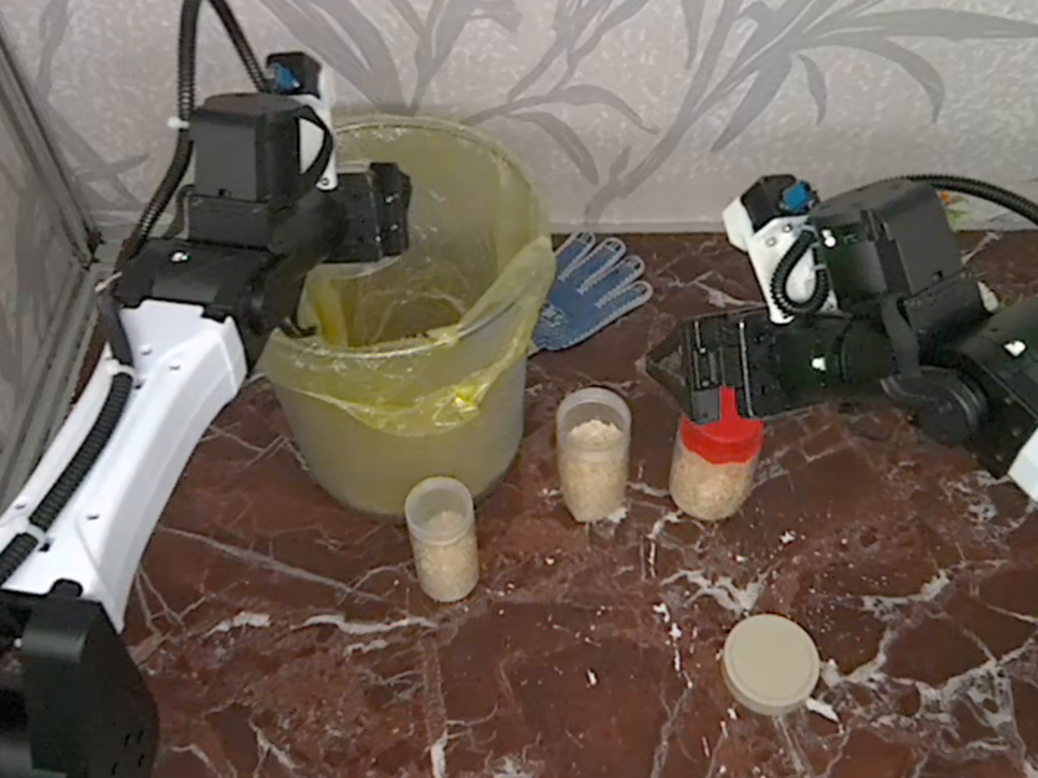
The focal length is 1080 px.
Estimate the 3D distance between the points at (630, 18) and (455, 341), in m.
0.457
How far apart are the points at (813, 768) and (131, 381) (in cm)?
61.5
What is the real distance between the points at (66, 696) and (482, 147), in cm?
57.3
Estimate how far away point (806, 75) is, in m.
1.121
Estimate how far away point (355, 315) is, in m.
1.047
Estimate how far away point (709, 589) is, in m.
0.957
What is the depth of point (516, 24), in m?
1.072
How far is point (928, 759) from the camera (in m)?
0.863
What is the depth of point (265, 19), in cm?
106.0
